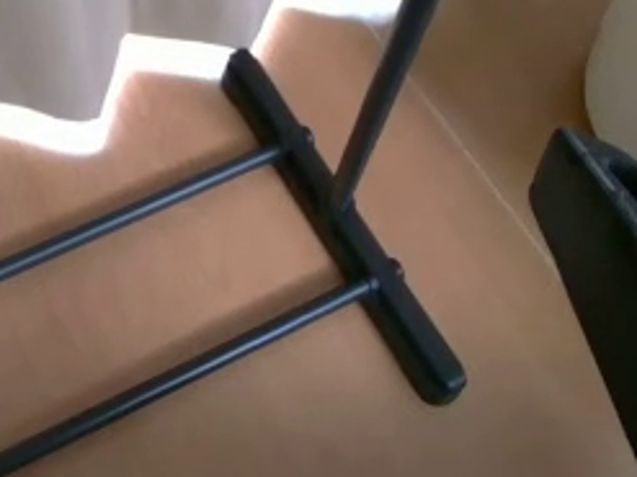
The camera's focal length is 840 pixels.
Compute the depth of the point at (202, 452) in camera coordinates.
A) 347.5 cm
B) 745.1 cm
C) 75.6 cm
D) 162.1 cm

C

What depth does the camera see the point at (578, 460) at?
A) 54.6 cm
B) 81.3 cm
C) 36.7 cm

B

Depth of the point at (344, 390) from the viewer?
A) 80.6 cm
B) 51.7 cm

A

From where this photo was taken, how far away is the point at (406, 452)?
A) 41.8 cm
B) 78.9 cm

B

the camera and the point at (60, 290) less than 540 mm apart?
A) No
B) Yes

A

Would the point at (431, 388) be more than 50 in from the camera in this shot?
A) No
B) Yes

A

